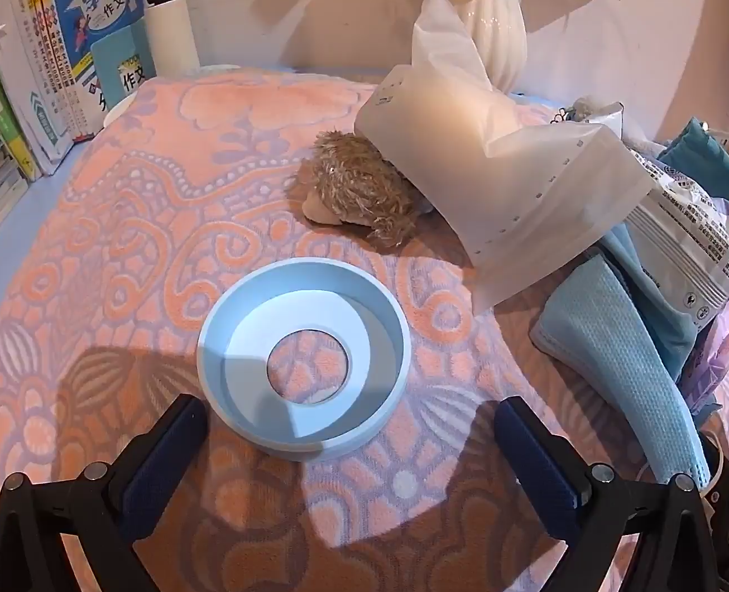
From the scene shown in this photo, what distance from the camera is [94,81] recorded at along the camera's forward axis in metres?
0.215

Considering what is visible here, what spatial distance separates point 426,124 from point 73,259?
0.175 meters

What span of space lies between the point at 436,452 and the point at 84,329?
0.482 feet

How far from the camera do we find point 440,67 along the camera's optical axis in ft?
0.304

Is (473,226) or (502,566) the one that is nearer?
(502,566)

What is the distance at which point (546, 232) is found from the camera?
105mm

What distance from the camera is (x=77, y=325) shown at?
0.365 ft

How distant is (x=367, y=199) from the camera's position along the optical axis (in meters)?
0.131

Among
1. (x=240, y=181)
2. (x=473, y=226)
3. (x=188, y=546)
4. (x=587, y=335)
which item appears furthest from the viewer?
(x=240, y=181)

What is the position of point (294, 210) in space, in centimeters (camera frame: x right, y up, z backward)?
(-3.3, 4.1, -15.8)

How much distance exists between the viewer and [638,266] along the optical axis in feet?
0.284

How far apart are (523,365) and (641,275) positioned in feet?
0.182

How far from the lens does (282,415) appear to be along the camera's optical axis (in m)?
0.105

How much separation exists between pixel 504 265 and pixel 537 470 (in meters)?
0.076

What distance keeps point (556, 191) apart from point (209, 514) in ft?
0.496

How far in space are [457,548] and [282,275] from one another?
4.34 inches

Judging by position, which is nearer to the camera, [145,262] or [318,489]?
[318,489]

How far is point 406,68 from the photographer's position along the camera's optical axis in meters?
0.102

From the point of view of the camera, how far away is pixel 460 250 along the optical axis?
0.149 metres

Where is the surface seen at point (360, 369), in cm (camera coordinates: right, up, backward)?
(-0.1, -2.5, -11.5)

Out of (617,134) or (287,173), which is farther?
(287,173)

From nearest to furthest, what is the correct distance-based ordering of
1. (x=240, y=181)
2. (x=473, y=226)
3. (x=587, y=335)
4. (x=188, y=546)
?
(x=188, y=546) < (x=587, y=335) < (x=473, y=226) < (x=240, y=181)

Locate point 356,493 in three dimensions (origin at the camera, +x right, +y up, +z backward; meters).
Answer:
(-0.002, -0.059, -0.092)
